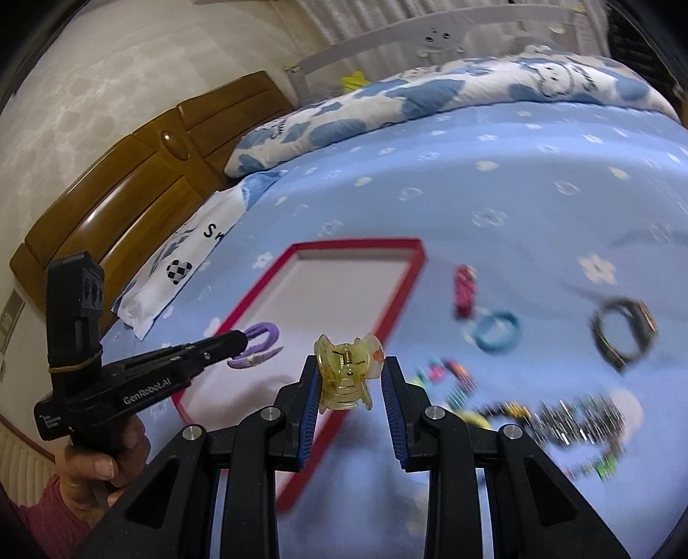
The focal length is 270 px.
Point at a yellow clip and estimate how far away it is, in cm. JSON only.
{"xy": [345, 365], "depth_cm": 12.0}
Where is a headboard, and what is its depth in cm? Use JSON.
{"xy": [139, 193], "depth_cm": 73.4}
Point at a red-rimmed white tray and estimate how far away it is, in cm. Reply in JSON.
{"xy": [342, 290], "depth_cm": 30.0}
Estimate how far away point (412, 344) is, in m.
0.214
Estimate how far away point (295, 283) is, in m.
0.353
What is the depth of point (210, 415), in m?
0.242
